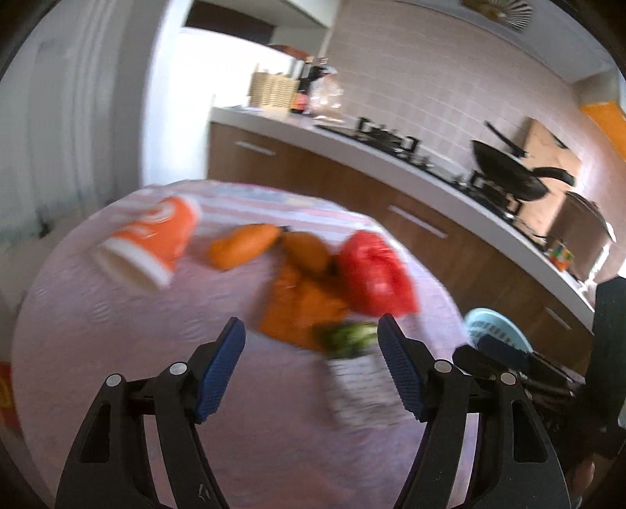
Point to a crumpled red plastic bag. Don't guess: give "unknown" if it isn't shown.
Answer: (x=375, y=274)
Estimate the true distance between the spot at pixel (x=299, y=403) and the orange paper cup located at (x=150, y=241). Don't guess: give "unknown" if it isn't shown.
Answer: The orange paper cup located at (x=150, y=241) lies at a distance from the spot at pixel (x=299, y=403) of about 0.191m.
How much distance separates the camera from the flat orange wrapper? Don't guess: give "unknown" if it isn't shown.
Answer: The camera is separated from the flat orange wrapper by 0.220m.
